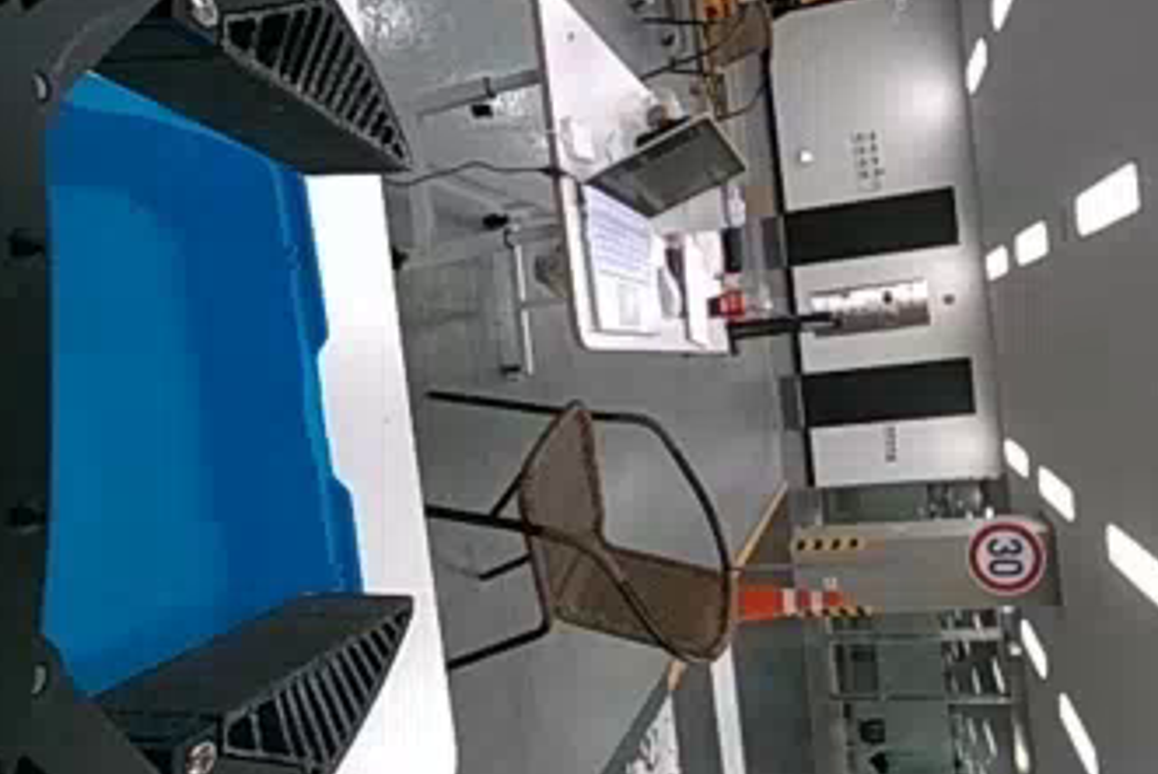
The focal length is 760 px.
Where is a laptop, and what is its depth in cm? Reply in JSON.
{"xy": [687, 162], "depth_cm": 134.8}
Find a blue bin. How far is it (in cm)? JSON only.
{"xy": [204, 523], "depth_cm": 42.5}
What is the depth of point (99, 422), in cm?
37.7
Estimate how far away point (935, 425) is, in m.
9.503
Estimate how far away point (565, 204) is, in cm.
117.2
